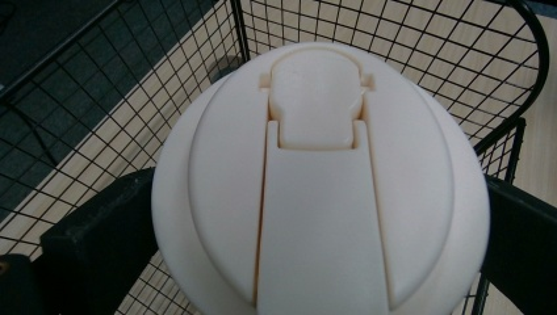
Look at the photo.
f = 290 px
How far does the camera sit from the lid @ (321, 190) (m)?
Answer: approx. 0.054 m
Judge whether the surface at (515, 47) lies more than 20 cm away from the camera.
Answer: yes
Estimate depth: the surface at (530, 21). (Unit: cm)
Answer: approx. 12.8 cm
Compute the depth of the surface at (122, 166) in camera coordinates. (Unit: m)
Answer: approx. 0.278 m
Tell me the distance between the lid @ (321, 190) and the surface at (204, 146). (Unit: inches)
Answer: approx. 1.1 in
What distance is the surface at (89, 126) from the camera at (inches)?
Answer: approx. 42.8 in
